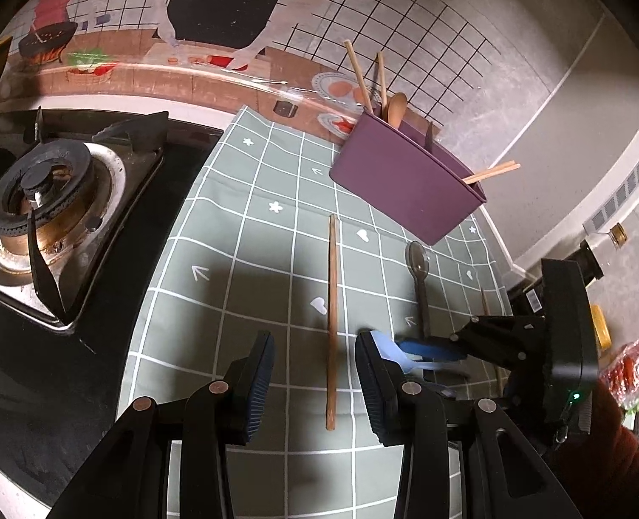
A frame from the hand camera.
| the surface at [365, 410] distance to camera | 171 mm |
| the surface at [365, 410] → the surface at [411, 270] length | 171 mm |
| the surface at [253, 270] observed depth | 203 mm |
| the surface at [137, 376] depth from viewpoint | 115 mm |
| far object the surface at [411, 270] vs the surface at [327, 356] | the surface at [411, 270] |
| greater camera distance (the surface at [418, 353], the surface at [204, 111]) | the surface at [204, 111] |
